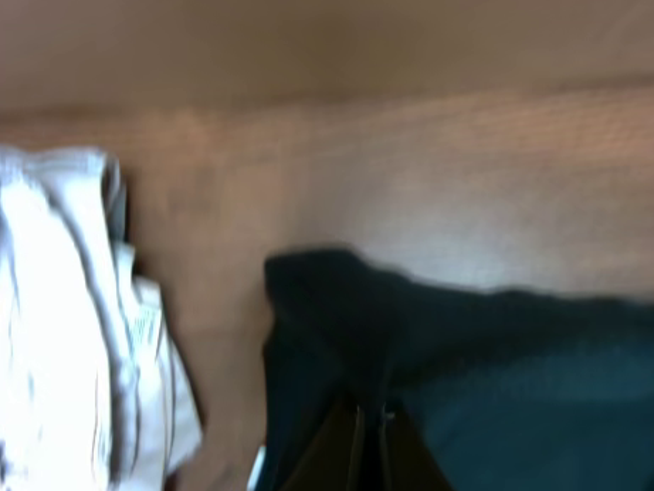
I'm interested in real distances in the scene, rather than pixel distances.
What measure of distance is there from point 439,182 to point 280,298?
142 millimetres

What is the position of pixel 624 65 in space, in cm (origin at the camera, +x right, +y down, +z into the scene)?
(21.3, -12.9, 30.9)

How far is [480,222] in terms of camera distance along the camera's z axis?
1.075 feet

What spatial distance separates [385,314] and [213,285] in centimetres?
12.2

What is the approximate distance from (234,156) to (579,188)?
258mm

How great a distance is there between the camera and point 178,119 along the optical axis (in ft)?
1.163

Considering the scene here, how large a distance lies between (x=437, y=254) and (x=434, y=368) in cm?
8.0

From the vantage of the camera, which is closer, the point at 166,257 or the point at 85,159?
the point at 85,159

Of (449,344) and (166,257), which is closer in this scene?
(449,344)

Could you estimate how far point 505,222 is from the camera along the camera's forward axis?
326 millimetres

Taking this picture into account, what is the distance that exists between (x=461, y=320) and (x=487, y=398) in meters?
0.054

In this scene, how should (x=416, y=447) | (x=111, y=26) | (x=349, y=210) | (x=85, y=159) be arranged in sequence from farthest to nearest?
(x=349, y=210), (x=85, y=159), (x=111, y=26), (x=416, y=447)

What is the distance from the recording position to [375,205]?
0.335 meters

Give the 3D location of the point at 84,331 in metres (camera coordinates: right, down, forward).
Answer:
(-0.133, 0.048, 0.267)

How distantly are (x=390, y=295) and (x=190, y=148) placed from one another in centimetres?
18.3

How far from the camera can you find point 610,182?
32.6 centimetres

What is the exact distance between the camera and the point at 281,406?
30.4cm

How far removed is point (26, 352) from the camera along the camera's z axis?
0.862 ft

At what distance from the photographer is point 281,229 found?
33.7 centimetres

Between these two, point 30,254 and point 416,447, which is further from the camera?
point 30,254

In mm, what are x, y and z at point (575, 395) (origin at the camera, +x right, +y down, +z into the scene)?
(169, 102, 297)

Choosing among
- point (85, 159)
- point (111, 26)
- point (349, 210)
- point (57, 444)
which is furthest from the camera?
point (349, 210)

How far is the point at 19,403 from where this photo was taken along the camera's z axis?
0.866 ft
